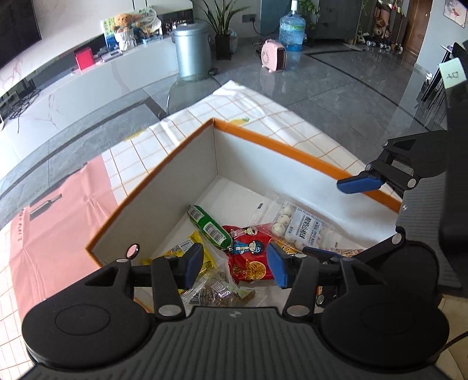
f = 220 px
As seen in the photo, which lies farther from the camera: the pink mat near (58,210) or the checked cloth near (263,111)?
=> The checked cloth is the more distant one.
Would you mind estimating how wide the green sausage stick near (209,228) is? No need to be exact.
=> Around 27 mm across.
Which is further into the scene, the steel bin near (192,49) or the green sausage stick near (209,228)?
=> The steel bin is further away.
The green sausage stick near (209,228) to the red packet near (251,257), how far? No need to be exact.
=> Roughly 63 mm.
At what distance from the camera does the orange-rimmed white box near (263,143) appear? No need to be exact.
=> 248 mm, roughly.
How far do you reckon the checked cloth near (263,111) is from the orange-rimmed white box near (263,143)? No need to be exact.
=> Roughly 250 mm.
